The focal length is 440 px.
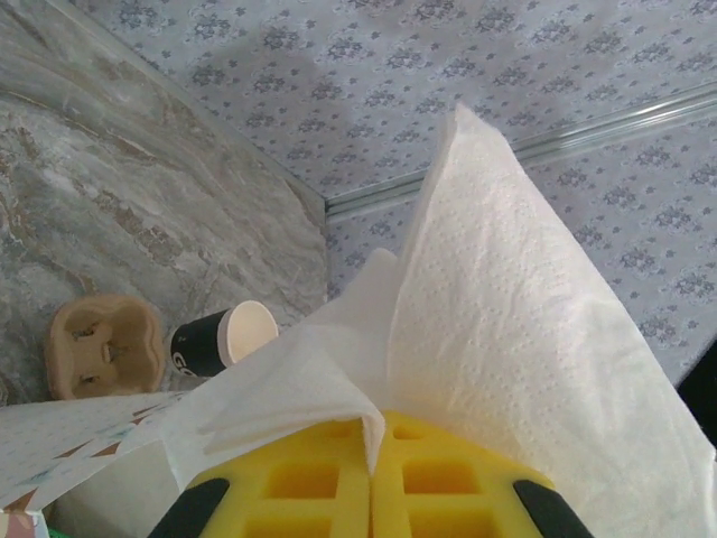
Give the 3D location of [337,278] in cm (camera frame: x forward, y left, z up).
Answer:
(97.4, 5.8, -1.9)

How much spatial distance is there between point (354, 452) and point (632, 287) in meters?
0.777

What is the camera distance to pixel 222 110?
27.64 inches

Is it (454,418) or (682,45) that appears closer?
(454,418)

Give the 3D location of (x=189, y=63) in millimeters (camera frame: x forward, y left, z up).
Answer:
(607, 243, 288)

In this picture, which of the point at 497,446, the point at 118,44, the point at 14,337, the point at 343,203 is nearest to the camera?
the point at 497,446

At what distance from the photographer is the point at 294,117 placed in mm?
729

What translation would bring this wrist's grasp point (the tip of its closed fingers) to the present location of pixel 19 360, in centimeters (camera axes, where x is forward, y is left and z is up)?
(28.5, 30.1, -4.4)

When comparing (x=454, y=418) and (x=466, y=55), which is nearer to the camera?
(x=454, y=418)

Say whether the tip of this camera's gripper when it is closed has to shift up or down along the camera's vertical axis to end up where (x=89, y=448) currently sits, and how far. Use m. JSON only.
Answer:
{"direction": "down", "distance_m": 0.043}

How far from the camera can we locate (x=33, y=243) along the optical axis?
1.334ft

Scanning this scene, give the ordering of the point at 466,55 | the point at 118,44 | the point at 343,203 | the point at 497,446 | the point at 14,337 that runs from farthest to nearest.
the point at 343,203 → the point at 466,55 → the point at 118,44 → the point at 14,337 → the point at 497,446

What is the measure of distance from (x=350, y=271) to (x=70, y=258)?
1.947 ft

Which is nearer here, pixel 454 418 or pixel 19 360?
pixel 454 418

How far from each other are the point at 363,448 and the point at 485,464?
0.019 meters

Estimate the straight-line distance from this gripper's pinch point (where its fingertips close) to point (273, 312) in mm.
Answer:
642

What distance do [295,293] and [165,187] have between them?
0.971 ft

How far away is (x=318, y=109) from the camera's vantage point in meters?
0.716

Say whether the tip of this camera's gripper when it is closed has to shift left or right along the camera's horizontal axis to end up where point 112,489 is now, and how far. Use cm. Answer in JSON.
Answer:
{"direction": "left", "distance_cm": 18.5}

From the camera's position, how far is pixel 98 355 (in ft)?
1.412

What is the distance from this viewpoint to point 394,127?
0.773 m

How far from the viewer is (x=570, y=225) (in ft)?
2.557

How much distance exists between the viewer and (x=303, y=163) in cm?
85.6

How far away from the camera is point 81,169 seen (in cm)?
46.4

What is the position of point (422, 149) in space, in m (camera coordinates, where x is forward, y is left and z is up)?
(0.842, -0.113, 0.230)

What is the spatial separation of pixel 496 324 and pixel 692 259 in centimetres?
77.3
